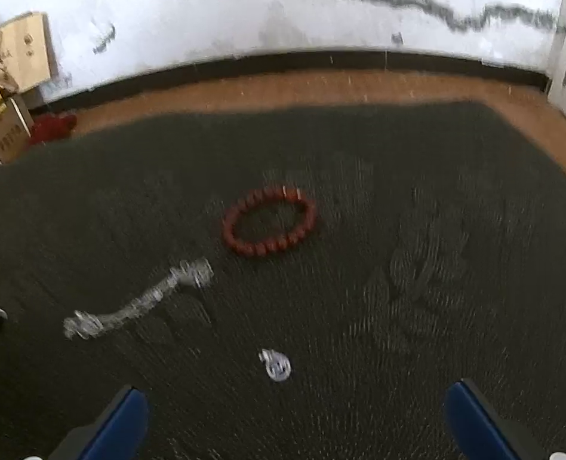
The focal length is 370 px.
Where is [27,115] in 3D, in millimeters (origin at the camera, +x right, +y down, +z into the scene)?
(-1128, -556, 1288)

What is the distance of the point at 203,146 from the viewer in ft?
1.125

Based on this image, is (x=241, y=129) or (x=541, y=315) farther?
(x=241, y=129)

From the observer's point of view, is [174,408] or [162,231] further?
[162,231]

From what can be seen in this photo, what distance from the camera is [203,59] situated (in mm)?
1411

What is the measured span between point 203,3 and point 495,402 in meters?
1.528

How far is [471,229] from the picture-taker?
0.806 ft

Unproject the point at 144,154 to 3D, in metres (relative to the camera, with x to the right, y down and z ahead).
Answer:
(-0.140, -0.080, 0.349)

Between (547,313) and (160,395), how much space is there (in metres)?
0.251

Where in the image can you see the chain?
[136,306]

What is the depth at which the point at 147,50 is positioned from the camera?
1.360m

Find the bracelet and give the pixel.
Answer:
(270, 228)

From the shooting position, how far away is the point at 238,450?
0.162 m

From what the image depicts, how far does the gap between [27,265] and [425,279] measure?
0.322 m

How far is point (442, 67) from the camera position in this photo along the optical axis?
4.516 feet

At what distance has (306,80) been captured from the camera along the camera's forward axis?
140.0cm

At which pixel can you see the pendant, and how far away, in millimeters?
[276,365], 192 millimeters

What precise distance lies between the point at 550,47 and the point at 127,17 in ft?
6.016

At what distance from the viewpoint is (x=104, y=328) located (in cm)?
21.8

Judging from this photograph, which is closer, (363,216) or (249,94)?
(363,216)
